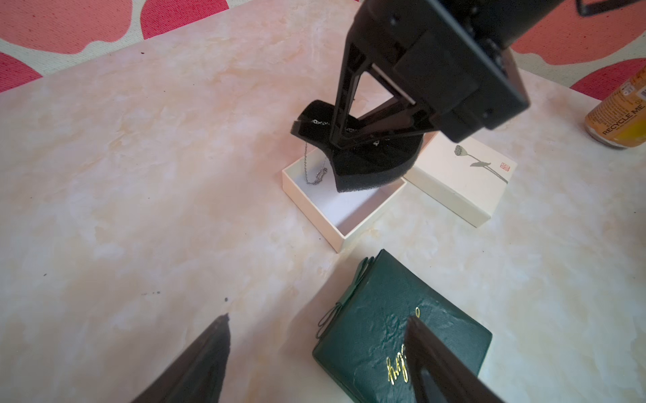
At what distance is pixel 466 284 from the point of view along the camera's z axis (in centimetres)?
19.9

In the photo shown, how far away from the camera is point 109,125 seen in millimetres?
272

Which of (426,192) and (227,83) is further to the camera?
(227,83)

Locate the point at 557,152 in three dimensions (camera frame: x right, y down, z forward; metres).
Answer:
(0.309, -0.053, 0.293)

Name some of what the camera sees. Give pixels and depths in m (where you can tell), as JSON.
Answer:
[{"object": "open white box", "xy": [346, 224]}, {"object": "table", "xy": [140, 174], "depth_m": 0.239}, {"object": "green box", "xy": [384, 331], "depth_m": 0.144}, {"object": "lid", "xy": [457, 181], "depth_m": 0.229}]

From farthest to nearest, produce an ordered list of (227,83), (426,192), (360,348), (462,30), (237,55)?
(237,55)
(227,83)
(426,192)
(360,348)
(462,30)

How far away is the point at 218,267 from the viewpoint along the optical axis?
0.194 meters

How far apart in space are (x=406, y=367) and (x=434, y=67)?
150 mm

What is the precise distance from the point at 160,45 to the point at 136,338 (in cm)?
40.7

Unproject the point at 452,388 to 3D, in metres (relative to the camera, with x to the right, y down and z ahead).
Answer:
(0.037, 0.050, 0.063)

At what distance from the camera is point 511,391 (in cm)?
16.2

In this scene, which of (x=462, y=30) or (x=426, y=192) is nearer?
(x=462, y=30)

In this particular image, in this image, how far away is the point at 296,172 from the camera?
0.236 m

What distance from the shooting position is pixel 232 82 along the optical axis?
1.080 feet

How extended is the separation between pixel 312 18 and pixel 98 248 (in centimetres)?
48.7

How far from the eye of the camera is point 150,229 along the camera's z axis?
0.208 metres

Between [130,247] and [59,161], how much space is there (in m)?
0.141

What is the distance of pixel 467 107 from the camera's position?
0.281ft
